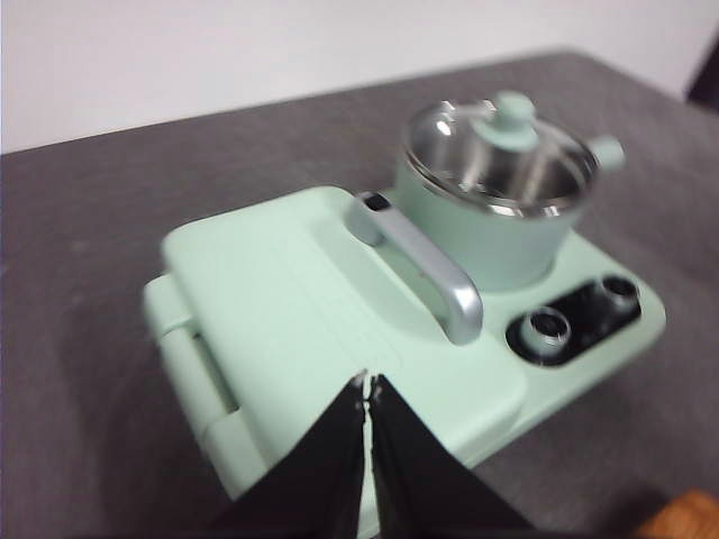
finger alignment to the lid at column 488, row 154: right: 9.5 cm; up: 1.5 cm
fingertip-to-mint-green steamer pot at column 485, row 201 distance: 26.4 cm
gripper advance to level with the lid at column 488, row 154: 31.1 cm
